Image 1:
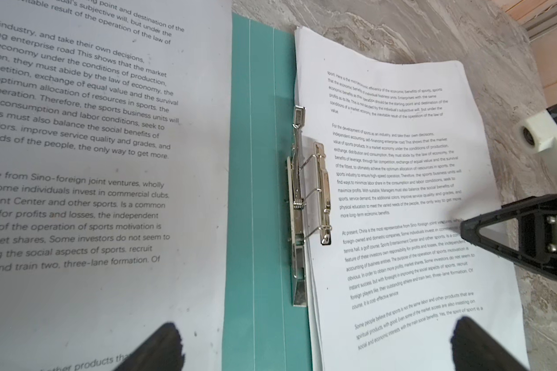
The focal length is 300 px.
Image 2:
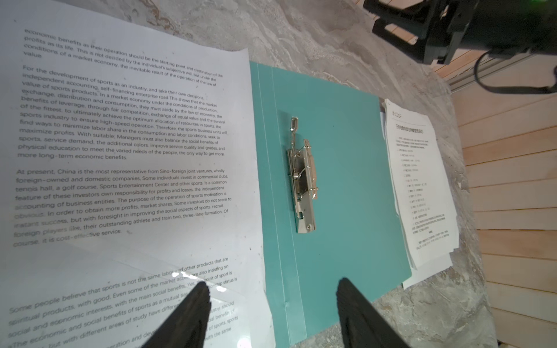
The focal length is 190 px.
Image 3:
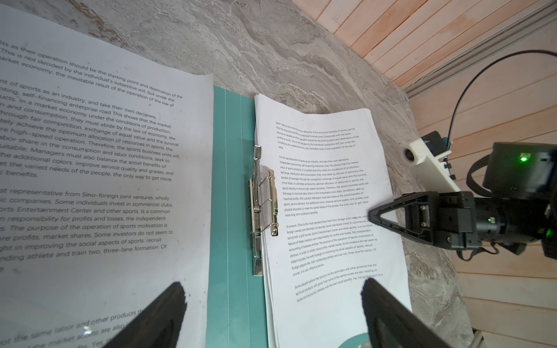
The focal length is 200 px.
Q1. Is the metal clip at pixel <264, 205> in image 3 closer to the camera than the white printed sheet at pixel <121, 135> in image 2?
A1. no

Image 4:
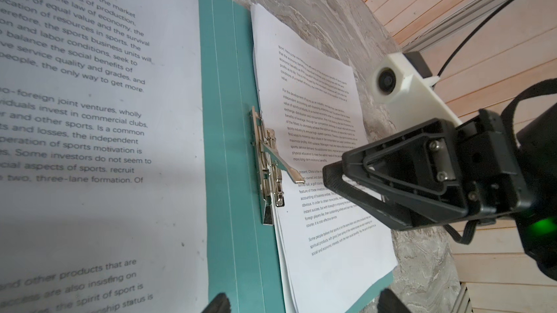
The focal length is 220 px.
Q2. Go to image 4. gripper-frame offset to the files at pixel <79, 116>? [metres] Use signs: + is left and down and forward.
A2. [0.118, -0.061, 0.059]

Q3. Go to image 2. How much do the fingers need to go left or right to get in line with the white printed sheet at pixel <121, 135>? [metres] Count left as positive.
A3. 0.125

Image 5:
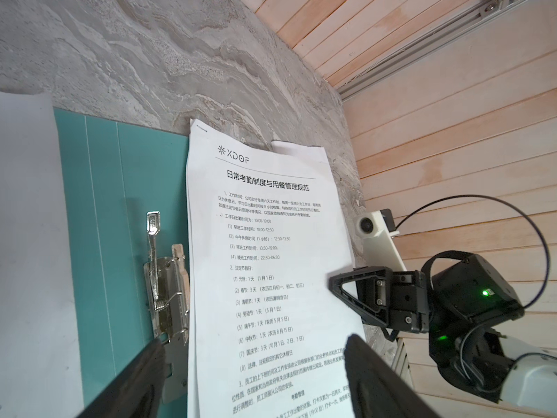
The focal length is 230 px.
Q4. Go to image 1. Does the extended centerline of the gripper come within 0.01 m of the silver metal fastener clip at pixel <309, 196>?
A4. no

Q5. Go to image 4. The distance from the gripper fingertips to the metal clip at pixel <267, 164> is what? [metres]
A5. 0.123

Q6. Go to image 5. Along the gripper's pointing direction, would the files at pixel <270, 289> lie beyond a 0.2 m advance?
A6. no

